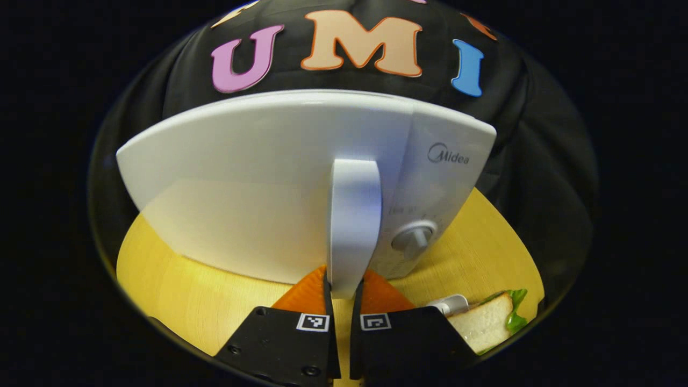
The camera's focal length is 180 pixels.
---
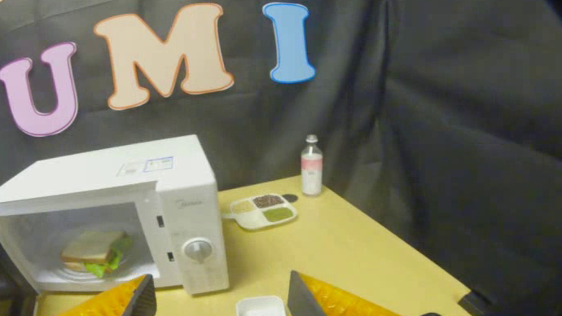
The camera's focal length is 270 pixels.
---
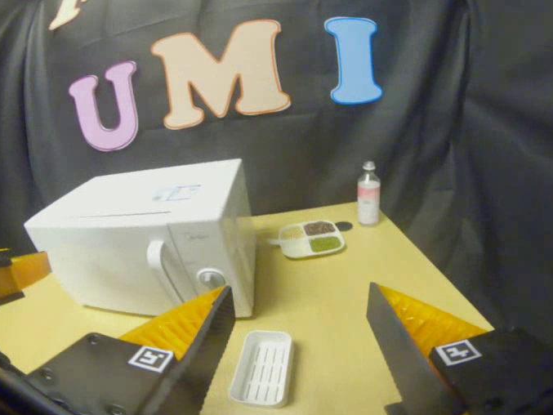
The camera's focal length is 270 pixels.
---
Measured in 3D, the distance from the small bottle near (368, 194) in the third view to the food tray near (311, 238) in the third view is 19.8 cm.
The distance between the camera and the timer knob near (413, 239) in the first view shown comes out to 12.0 cm.
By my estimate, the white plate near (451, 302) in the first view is 16.4 cm from the camera.
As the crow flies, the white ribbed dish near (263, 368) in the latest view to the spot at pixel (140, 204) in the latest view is 36.0 cm.
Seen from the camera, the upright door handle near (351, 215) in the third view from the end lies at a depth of 6.6 cm.
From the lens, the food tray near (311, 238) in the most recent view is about 65.8 cm away.
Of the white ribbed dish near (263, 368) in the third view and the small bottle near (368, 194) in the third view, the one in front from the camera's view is the white ribbed dish.
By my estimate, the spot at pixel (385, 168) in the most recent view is 77.4 cm from the camera.
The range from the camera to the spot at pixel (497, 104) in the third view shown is 49.4 cm.
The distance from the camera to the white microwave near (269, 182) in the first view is 8.5 cm.
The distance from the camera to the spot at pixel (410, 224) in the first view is 11.6 cm.
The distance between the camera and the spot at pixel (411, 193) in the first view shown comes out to 9.7 cm.
